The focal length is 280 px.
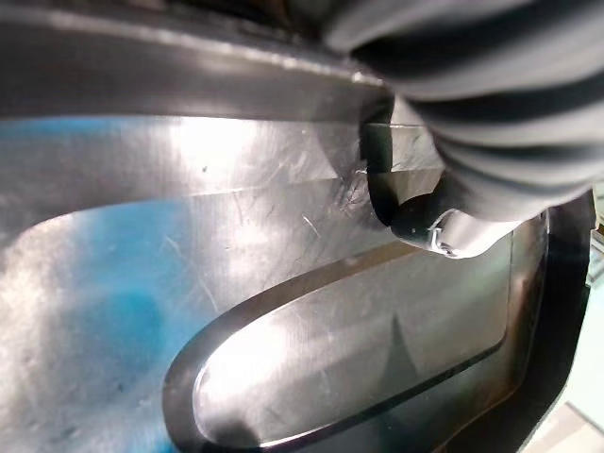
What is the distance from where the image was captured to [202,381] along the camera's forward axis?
0.385 feet

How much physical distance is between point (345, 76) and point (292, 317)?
0.322ft

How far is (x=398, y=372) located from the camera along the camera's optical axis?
0.18 meters

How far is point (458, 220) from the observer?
9.8cm

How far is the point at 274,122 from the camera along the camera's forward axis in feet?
0.32

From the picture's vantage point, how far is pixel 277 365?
0.13 metres

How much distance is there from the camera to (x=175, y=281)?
103 millimetres

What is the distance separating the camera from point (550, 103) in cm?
5.7

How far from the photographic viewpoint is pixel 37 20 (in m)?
0.06

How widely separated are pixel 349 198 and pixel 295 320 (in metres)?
0.06

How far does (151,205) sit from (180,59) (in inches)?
1.76

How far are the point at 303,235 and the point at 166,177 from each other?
5.3 centimetres

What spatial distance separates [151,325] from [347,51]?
4.24 inches

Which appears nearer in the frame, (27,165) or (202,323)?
(27,165)

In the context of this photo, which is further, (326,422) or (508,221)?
(326,422)

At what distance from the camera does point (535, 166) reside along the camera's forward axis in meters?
0.07

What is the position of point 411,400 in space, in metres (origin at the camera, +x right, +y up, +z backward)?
(0.067, -0.110, -0.192)

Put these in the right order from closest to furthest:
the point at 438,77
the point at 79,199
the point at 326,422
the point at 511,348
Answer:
the point at 438,77
the point at 79,199
the point at 326,422
the point at 511,348

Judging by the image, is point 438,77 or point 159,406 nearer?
point 438,77

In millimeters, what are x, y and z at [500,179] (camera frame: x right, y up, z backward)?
(53, 16, -80)

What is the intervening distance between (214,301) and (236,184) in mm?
46

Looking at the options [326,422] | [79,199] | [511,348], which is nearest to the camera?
[79,199]

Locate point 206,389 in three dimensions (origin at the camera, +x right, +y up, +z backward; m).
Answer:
(-0.044, -0.063, -0.119)
